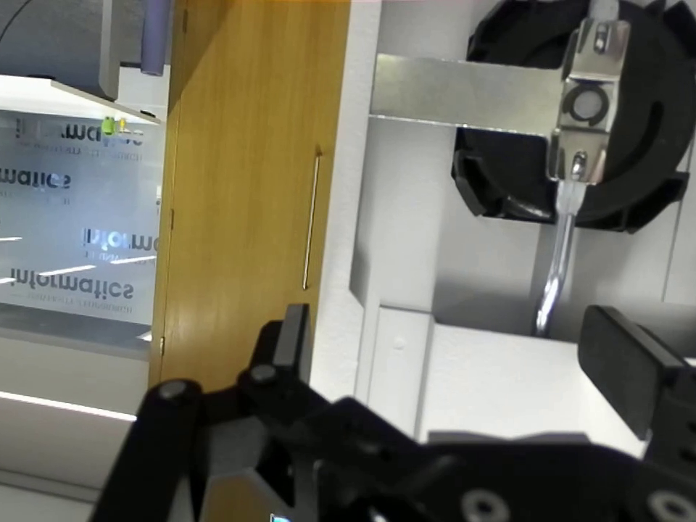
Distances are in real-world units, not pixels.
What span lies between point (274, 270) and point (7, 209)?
1.62 metres

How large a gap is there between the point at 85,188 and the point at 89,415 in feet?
4.17

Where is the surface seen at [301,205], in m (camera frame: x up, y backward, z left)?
(0.280, -2.494, 0.231)

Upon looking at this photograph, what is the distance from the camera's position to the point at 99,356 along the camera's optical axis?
2758 mm

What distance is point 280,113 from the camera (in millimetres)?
2484

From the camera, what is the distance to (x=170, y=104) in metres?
2.56

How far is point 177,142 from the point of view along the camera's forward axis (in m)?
2.54

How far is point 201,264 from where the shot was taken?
2559 mm

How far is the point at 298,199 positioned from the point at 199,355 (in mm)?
966

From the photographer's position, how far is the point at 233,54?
98.24 inches

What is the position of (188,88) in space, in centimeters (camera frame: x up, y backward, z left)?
(87.8, -252.2, 81.4)

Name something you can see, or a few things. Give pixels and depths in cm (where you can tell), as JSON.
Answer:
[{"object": "latch mechanism", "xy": [584, 130]}, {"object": "shiny rod", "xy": [553, 280]}, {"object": "wooden door", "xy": [243, 181], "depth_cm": 251.9}]

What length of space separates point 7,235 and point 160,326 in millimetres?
1087

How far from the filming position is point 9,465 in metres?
2.88

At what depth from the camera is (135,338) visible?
2740mm
